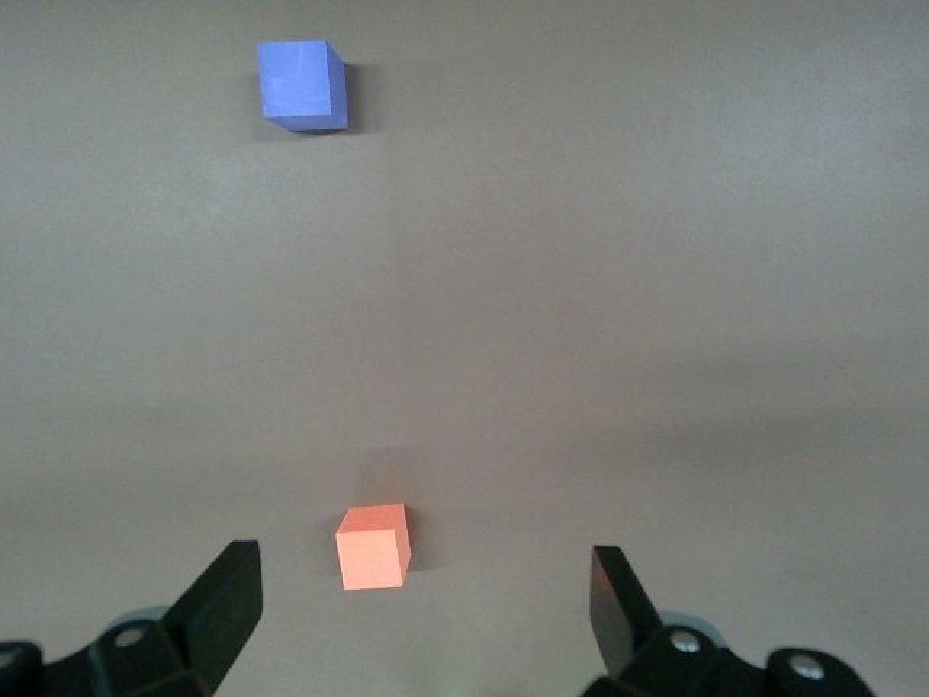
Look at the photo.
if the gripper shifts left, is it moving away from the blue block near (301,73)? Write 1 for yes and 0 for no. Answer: 0
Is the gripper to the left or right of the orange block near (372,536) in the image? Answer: right
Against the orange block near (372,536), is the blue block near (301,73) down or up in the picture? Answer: up
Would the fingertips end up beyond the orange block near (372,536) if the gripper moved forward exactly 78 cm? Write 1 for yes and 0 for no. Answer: 1
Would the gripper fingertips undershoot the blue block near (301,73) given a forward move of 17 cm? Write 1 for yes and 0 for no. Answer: 1
